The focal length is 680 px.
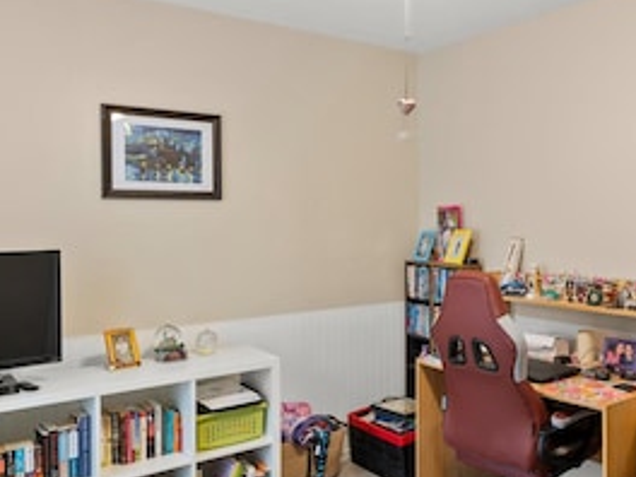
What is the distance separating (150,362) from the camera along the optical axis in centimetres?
328

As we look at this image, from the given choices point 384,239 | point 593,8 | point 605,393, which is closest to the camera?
point 605,393

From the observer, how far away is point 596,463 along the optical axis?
2933 millimetres

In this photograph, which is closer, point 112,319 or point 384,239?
point 112,319

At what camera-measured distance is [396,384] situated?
13.7 ft

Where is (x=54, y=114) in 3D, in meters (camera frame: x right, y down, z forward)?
(-1.09, -0.54, 3.30)

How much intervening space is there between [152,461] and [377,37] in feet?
8.08

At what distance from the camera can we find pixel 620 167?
9.28ft

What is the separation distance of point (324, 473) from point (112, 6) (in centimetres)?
244

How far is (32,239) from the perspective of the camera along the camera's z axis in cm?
328

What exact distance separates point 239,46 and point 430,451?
2259mm

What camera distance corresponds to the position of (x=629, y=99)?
2767 millimetres

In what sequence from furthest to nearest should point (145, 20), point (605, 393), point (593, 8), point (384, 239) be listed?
point (384, 239) > point (145, 20) > point (593, 8) > point (605, 393)

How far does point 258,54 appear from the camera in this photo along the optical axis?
3737 mm

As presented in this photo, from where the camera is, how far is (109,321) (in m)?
3.42

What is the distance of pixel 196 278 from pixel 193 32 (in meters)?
1.21

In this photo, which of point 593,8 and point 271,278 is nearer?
point 593,8

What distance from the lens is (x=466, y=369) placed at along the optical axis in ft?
8.44

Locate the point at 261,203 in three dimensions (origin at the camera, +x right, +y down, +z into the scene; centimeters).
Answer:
(-26, -19, 379)

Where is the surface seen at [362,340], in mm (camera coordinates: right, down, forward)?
(292, 607, 4073)

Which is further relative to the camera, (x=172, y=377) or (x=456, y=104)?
(x=456, y=104)

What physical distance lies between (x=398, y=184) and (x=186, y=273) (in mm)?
1376

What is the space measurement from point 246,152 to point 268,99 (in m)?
0.31
